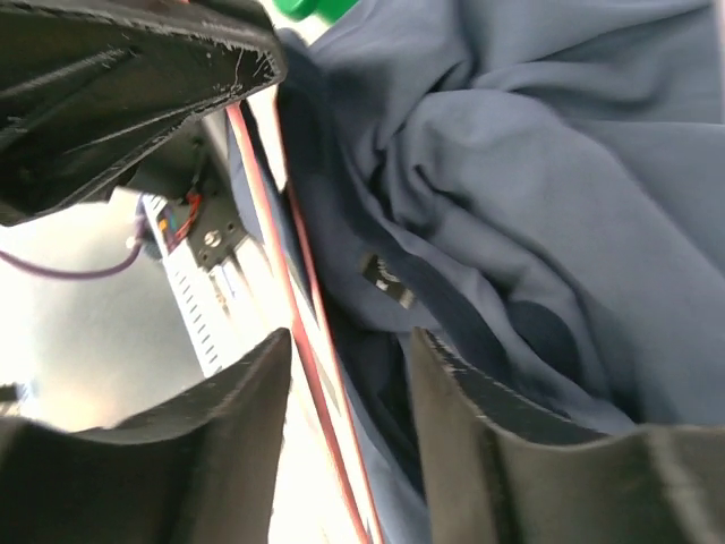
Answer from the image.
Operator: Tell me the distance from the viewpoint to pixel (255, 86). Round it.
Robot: Looks like 5 in.
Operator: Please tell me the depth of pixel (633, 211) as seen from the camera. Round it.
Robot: Somewhere near 6 in.
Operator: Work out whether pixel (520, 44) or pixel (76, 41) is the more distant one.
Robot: Farther: pixel (520, 44)
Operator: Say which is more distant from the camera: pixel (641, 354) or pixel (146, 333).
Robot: Pixel (146, 333) is further.
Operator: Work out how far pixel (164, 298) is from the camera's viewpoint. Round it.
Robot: Pixel (164, 298) sits about 17 in away.
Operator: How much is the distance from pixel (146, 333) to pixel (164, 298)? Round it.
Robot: It's about 2 in.
